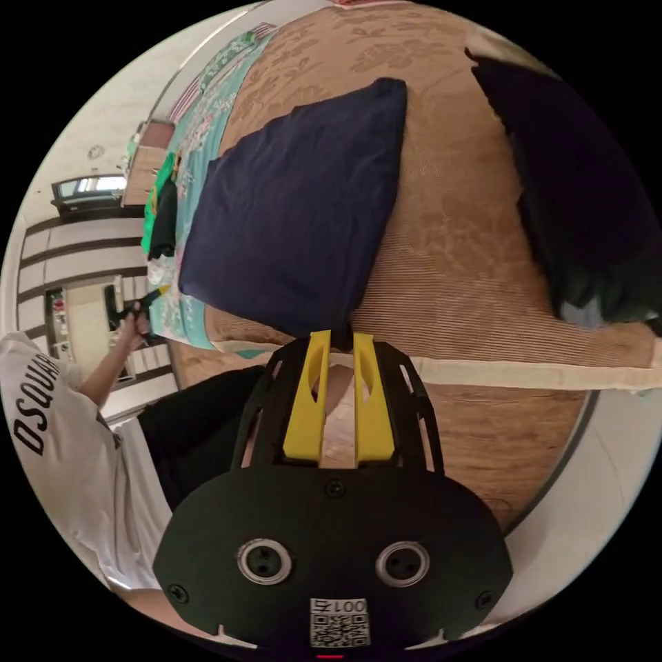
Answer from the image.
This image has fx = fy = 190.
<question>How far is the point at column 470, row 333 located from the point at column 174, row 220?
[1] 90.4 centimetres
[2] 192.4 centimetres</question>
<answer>1</answer>
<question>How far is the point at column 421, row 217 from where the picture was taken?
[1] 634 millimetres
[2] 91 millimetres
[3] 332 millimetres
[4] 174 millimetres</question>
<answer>4</answer>
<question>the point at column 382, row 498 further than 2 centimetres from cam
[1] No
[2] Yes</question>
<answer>2</answer>
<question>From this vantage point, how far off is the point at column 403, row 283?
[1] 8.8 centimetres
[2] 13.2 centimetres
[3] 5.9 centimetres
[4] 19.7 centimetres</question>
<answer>4</answer>
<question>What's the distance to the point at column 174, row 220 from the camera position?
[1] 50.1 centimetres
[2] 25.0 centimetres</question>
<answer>1</answer>
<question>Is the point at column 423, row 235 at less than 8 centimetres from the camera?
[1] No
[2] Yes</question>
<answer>1</answer>
